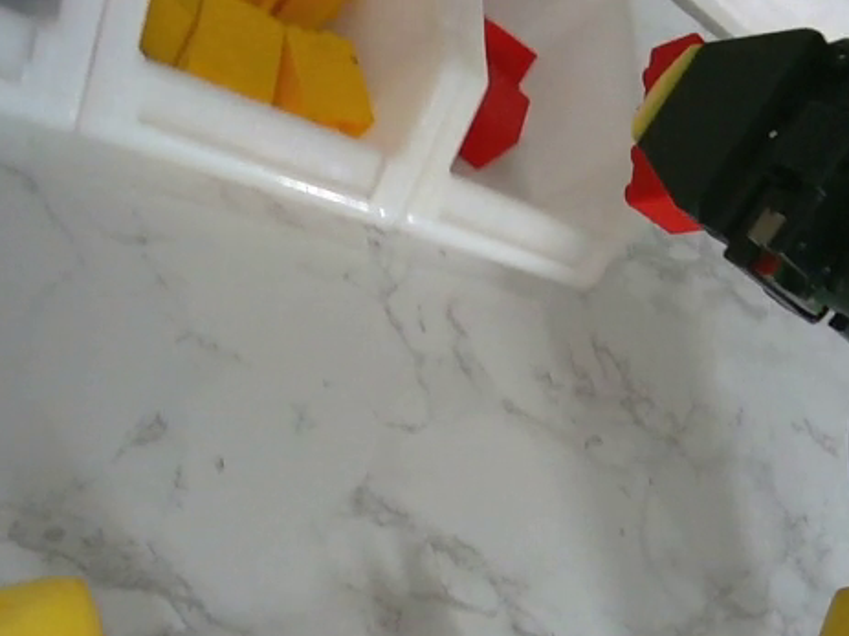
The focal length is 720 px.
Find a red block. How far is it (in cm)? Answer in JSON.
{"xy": [497, 125], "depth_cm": 34.8}
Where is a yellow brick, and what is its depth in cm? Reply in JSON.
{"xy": [231, 50], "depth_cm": 26.4}
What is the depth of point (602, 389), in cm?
39.9
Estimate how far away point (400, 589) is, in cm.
29.0
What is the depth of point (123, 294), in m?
0.25
